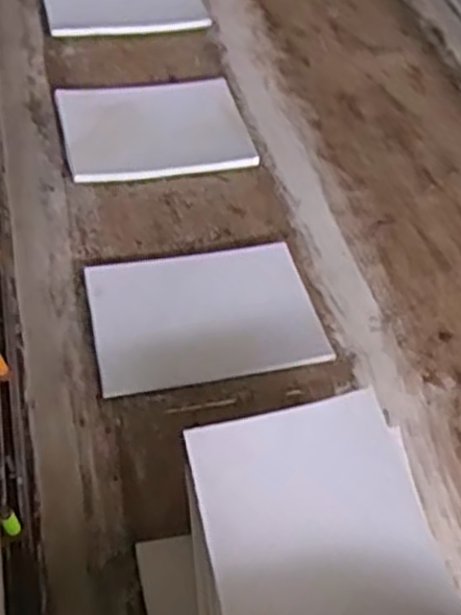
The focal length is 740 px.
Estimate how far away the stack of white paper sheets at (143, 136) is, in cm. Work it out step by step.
Endpoints: (63, 138), (245, 124)
Physical size ≈ 28.1 cm
Size in the image = √((245 − 63)² + (138 − 124)²) = 183 px
Distance = focal length × physical size / size in the image = 740 × 28.1 / 183 = 113.6 cm
